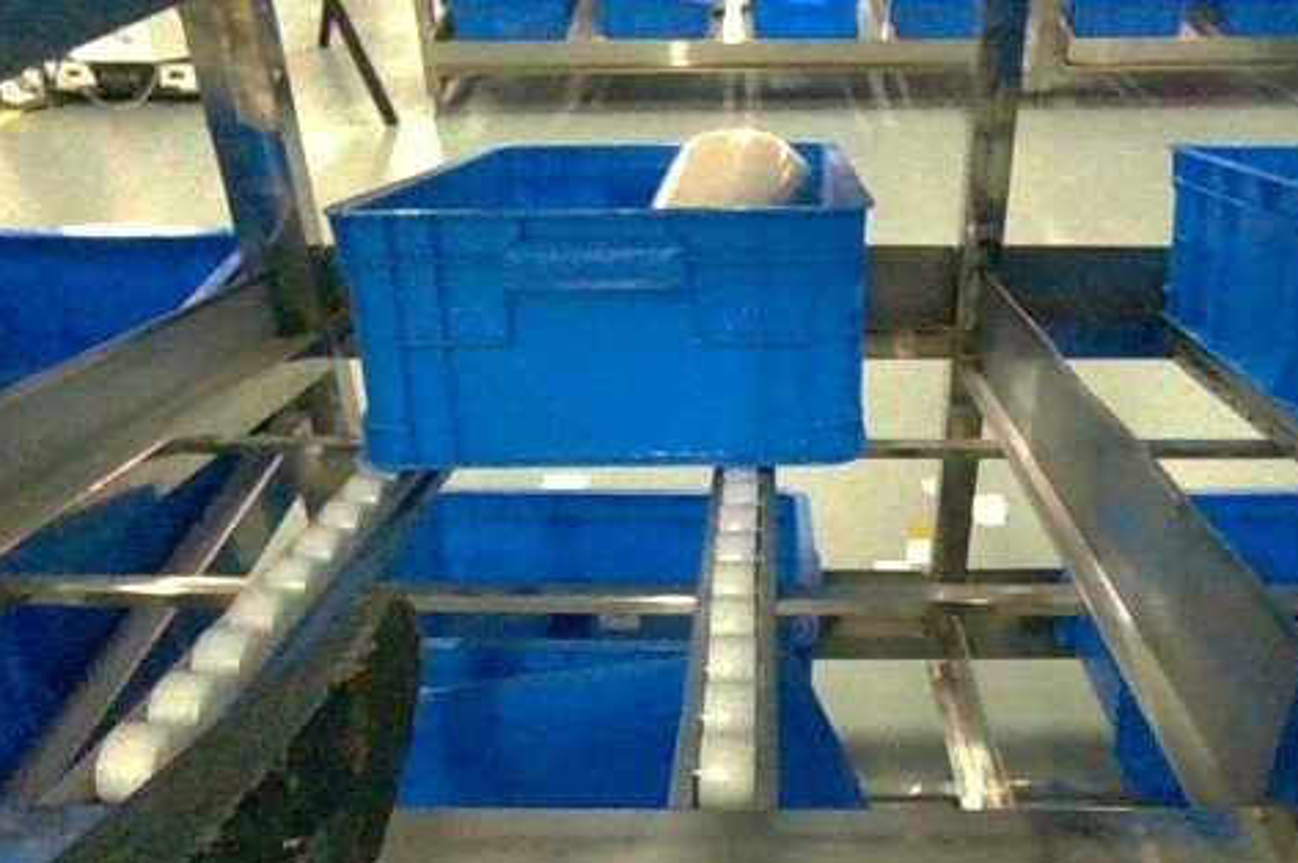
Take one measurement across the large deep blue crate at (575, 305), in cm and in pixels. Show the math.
Actual span ≈ 29.9 cm
Endpoints: (354, 309), (860, 302)
Span in pixels = √((860 − 354)² + (309 − 302)²) = 506 px
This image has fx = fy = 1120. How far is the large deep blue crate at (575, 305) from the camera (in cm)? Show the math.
Depth = focal length × actual span ÷ span in pixels = 1120 × 29.9 ÷ 506 = 66.2 cm
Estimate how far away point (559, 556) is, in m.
1.249
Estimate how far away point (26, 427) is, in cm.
69.2
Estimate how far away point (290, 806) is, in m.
0.077
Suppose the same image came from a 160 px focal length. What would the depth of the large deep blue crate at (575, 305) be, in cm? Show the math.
Depth = focal length × actual span ÷ span in pixels = 160 × 29.9 ÷ 506 = 9.5 cm
